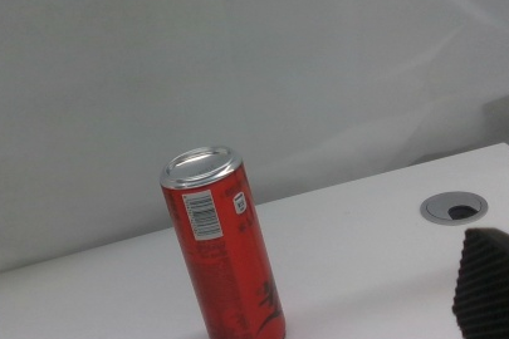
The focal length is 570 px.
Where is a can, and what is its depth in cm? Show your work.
Pixel: (204, 178)
Opposite edges: (186, 262), (263, 240)
Apparent span = sqrt((263 - 186)**2 + (262 - 240)**2) = 80 px
Actual span ~ 5.0 cm
Distance = focal length * actual span / apparent span = 570 * 5.0 / 80 = 35.6 cm
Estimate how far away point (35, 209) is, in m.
0.601
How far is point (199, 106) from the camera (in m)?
0.589
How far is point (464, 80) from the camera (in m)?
0.617
